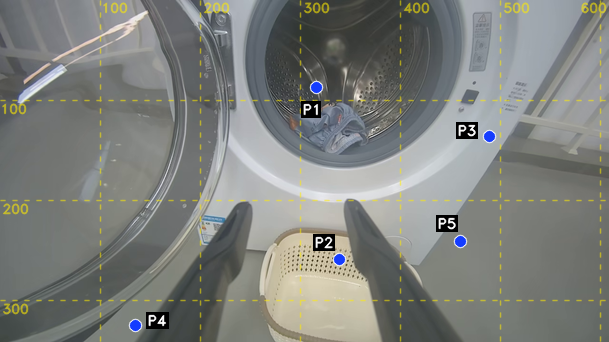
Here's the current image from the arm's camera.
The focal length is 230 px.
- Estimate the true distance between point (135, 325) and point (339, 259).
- 43.9cm
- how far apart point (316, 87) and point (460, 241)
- 63.3cm
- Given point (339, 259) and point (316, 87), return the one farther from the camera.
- Point (316, 87)
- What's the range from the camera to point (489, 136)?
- 38.8cm
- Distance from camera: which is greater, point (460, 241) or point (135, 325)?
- Point (460, 241)
